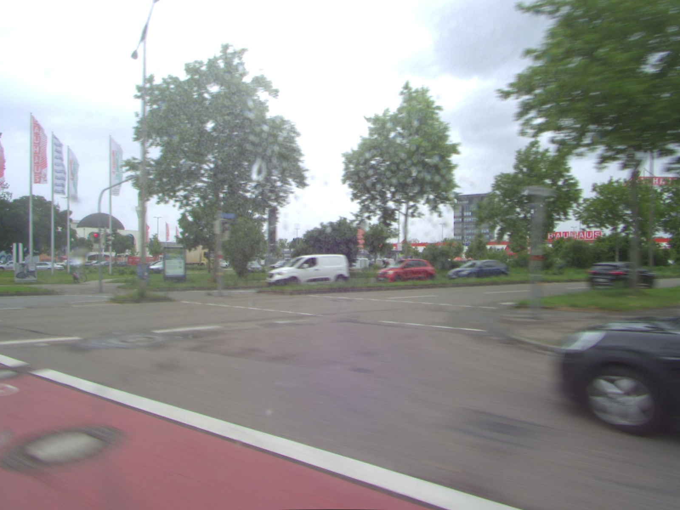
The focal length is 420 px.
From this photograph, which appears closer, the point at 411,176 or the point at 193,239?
the point at 411,176

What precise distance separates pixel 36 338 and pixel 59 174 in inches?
1329

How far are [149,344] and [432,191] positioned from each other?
1054 inches

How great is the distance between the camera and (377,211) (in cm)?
3466

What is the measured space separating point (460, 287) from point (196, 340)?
1691 centimetres

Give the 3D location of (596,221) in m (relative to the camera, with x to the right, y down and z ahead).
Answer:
(28.09, -3.50, 46.53)

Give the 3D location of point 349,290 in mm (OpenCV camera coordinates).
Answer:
(425, 1591, 19486)

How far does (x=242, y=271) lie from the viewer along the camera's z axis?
116 feet

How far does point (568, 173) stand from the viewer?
127 feet

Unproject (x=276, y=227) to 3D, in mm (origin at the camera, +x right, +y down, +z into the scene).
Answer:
(-4146, -1720, 27399)

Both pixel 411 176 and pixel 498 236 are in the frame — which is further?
pixel 498 236

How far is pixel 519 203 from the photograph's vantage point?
39.4m

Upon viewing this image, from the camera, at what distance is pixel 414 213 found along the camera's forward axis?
3294cm

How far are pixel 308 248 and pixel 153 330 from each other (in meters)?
27.9

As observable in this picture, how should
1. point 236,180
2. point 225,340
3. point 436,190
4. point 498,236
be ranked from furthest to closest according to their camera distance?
point 498,236 > point 436,190 > point 236,180 > point 225,340

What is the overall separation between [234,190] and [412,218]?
1399 cm

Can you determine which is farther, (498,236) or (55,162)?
(498,236)

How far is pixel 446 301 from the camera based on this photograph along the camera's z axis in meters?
16.1

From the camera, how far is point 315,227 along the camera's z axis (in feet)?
127

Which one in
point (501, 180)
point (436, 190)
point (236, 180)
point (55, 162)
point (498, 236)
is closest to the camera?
point (236, 180)

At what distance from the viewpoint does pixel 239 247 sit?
35.2 metres

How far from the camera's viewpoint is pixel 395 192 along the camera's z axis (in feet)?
99.0

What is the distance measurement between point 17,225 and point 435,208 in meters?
45.3
